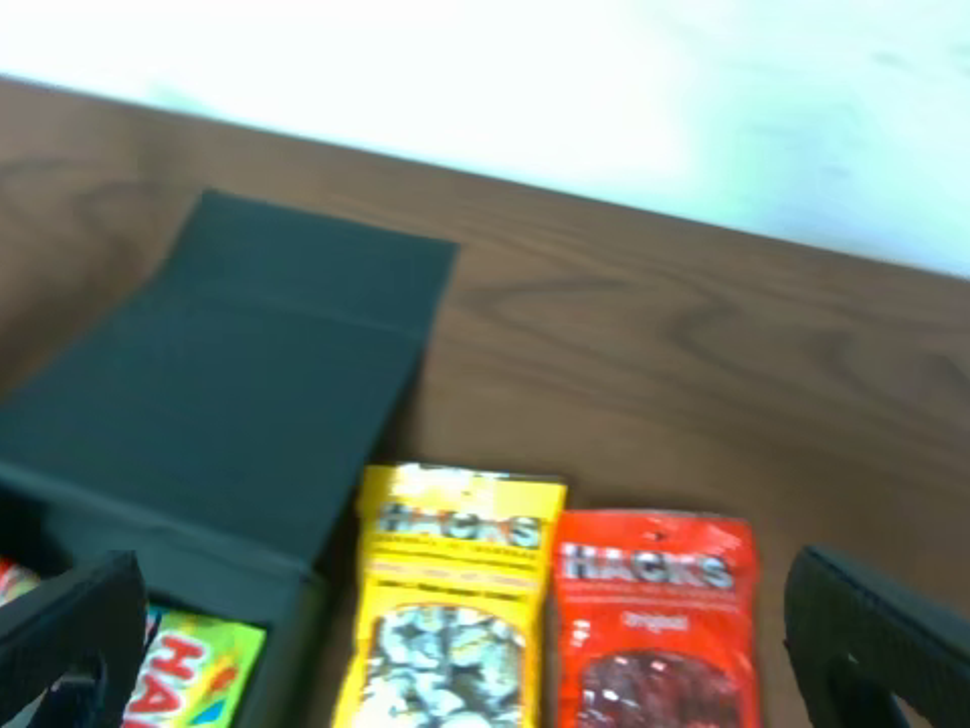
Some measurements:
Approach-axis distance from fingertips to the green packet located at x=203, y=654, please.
0.177 m.
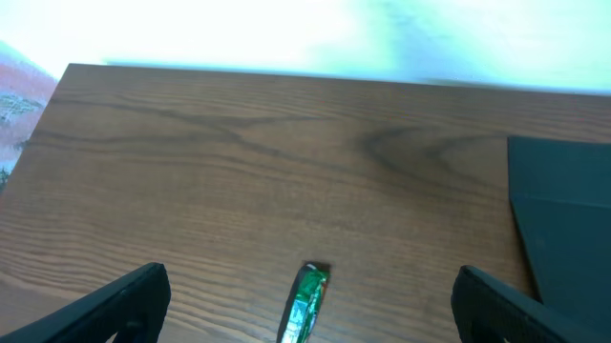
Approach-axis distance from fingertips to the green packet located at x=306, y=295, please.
0.161 m.
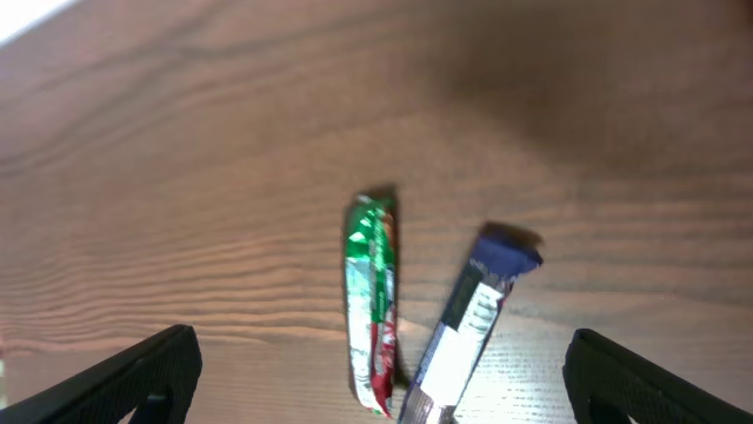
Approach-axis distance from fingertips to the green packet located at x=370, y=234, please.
0.133 m.
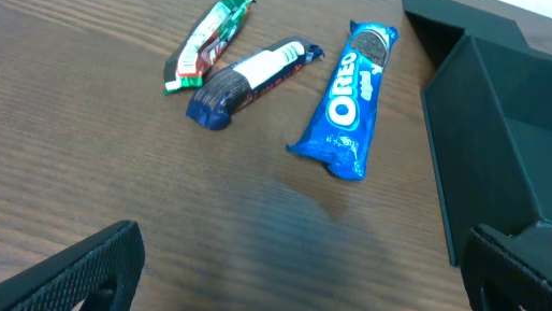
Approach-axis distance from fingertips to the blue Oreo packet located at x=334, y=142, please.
0.145 m.
